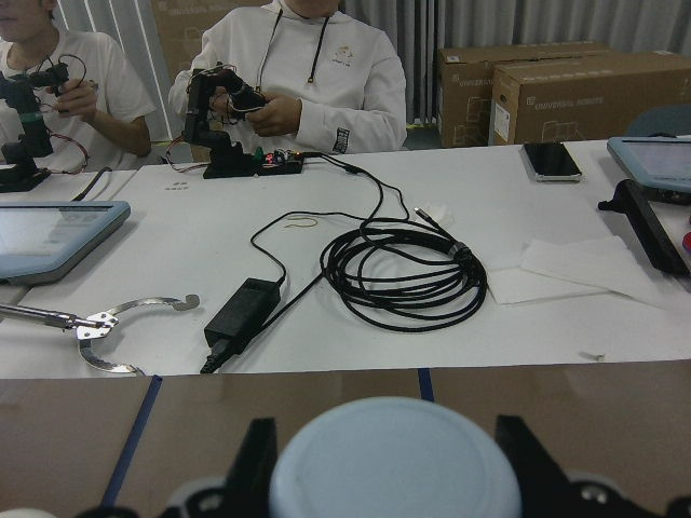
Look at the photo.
> How much greater is the camera distance to pixel (78, 217) than to pixel (252, 317)? (Unit: cm)
23.7 centimetres
> depth from camera for pixel (506, 126)
(Unit: cm)
243.9 centimetres
> Depth estimate for pixel (376, 433), please. (Unit: cm)
12.3 centimetres
> Camera distance of pixel (228, 371)? (Unit: cm)
55.3 centimetres
> What's the as-the-crow-flies distance from pixel (659, 262) to pixel (252, 317)? (Unit: cm)
51.8 centimetres
> Pixel (659, 262) or pixel (546, 51), farther from camera?
Pixel (546, 51)
